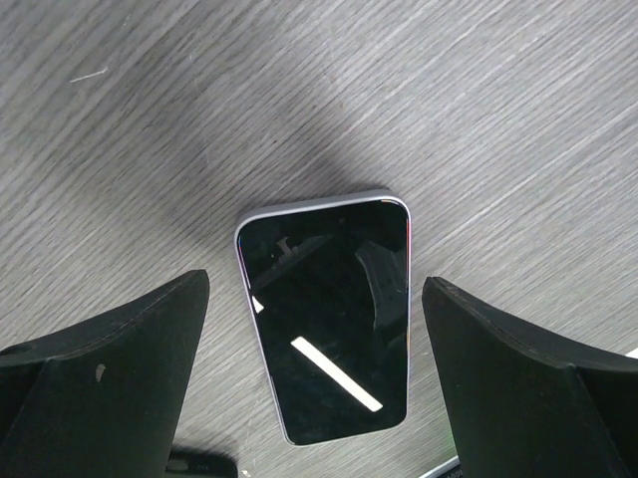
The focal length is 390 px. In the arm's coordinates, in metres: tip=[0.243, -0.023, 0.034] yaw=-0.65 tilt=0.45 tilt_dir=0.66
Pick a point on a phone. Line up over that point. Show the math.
Phone: pixel (324, 263)
Where the gripper would land: (308, 265)
Error right in the picture ≈ 0.007 m
Error up in the picture ≈ 0.000 m
Picture right, in the arm's axes = (cos(yaw), sin(yaw)) = (cos(-0.65), sin(-0.65)) = (0.796, -0.605)
Picture up, in the arm's axes = (-sin(yaw), cos(yaw)) = (0.605, 0.796)
Move = error right × picture right + error up × picture up = 0.007 × (0.796, -0.605) + 0.000 × (0.605, 0.796) = (0.006, -0.004) m
New position = tip + move = (0.243, -0.023) + (0.006, -0.004) = (0.249, -0.027) m
Length of the move = √(0.006² + (-0.004)²) = 0.007 m
Lined up to begin with (within 0.02 m)? 0.007 < 0.02, so yes
